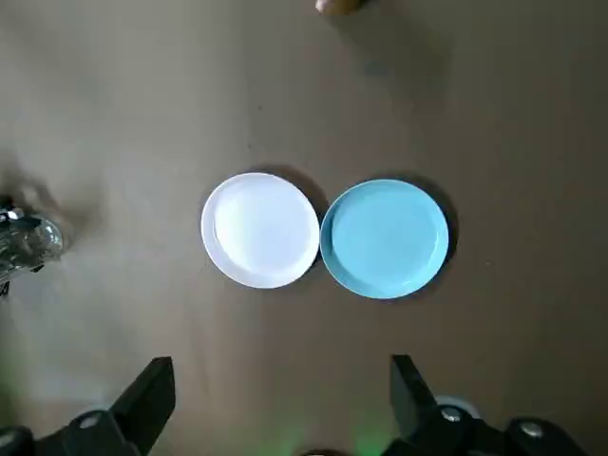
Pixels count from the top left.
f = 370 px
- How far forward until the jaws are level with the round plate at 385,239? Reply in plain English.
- Counting only the direction the gripper points, the round plate at 385,239 is ahead of the jaw tips by 393 mm.
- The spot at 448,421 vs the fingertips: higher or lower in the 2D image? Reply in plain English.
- In the 2D image, the spot at 448,421 appears lower than the fingertips.
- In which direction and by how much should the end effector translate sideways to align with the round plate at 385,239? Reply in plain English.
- I need to move sideways to line up with the round plate at 385,239, and the move is 126 mm to the right.
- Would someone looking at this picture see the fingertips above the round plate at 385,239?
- No.
